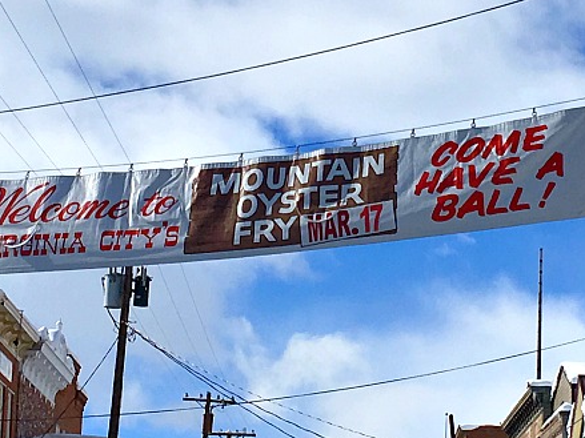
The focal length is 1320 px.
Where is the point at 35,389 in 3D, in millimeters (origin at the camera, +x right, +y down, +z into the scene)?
(-7525, 4990, 38551)

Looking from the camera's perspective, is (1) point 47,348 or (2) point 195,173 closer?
(2) point 195,173

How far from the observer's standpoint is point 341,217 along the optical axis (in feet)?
43.9

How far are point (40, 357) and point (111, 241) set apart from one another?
2482 cm

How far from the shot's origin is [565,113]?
41.6ft

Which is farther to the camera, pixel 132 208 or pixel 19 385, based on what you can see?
pixel 19 385

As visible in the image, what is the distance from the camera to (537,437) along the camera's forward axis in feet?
158

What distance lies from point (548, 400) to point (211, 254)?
3532 cm

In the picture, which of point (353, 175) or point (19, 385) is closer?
point (353, 175)

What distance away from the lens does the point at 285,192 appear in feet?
44.5

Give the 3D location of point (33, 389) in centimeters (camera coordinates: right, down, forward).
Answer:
(-753, 497, 3839)

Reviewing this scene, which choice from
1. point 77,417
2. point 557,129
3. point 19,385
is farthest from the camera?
point 77,417

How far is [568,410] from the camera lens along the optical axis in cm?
4168

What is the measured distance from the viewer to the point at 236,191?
13.8m

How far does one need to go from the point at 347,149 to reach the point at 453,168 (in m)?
1.18

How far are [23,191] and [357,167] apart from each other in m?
3.85

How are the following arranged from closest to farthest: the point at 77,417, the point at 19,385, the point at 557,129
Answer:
the point at 557,129, the point at 19,385, the point at 77,417

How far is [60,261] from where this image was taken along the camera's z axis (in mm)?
14406

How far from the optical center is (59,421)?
4184cm

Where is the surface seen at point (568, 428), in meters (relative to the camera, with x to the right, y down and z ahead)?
(8.76, 6.65, 41.90)

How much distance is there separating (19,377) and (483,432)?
40.9 meters

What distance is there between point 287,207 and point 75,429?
32.5m

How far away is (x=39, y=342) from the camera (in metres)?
36.8
